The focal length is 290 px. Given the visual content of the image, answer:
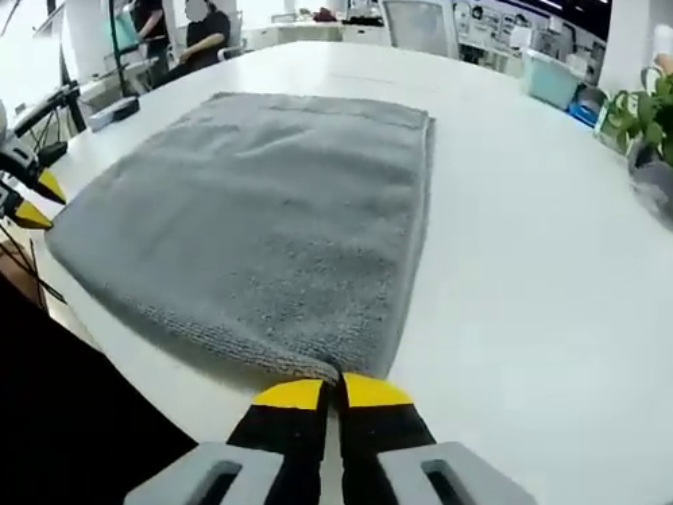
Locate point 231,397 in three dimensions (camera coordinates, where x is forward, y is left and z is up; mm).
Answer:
(114, 49, -68)

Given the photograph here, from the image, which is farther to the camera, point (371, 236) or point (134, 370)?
point (371, 236)

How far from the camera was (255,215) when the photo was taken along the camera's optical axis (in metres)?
0.19

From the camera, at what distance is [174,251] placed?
16.3cm

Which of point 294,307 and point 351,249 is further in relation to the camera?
point 351,249

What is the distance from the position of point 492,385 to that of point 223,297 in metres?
0.15

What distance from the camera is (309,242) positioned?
0.560ft

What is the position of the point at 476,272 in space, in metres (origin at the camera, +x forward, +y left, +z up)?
(0.166, -0.089, -0.013)

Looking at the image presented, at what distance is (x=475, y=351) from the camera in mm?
131

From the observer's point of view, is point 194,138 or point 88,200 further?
point 194,138

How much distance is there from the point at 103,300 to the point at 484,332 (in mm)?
237

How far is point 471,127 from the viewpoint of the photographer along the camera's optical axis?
32.4cm

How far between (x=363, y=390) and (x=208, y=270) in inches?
4.40

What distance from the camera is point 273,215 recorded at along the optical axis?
0.19 metres

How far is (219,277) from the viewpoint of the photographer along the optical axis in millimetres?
151

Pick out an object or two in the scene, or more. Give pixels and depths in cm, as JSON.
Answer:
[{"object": "towel", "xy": [255, 218], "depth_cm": 18.5}]

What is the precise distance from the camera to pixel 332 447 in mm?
101

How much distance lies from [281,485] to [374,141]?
0.897 feet
